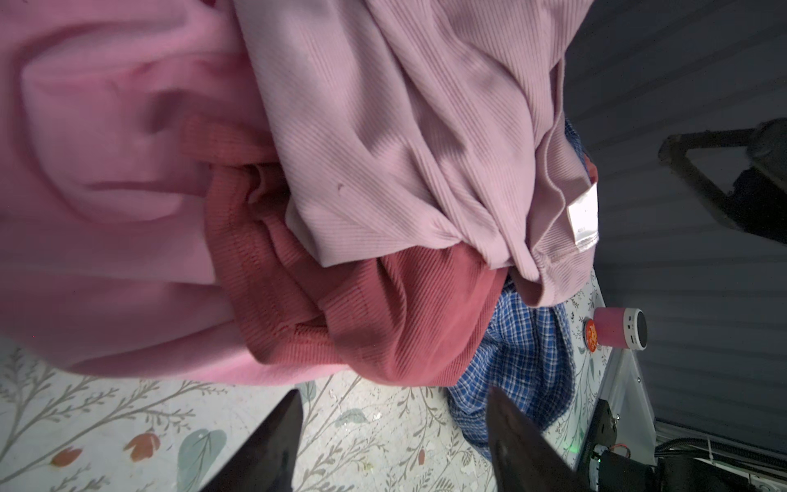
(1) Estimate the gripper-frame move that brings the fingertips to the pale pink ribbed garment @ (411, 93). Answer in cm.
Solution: 0.9 centimeters right, 8.9 centimeters up, 6.9 centimeters forward
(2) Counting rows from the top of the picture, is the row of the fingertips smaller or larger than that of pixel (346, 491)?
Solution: smaller
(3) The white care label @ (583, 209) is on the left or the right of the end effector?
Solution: right
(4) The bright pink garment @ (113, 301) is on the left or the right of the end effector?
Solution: left
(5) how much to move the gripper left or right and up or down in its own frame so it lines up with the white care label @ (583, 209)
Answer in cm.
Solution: 13.3 centimeters right, 2.4 centimeters up
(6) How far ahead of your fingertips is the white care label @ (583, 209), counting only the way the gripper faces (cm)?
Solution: 11.7 centimeters
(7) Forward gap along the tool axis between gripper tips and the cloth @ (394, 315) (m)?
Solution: 0.036 meters
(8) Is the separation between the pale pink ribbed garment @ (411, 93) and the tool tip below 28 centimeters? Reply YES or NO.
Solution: YES
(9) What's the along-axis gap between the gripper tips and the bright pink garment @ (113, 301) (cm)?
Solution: 2.3 centimeters
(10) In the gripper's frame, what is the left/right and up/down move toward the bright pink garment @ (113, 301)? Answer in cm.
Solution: 10.4 centimeters left, 2.4 centimeters up
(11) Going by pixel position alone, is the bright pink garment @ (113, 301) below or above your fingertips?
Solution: above
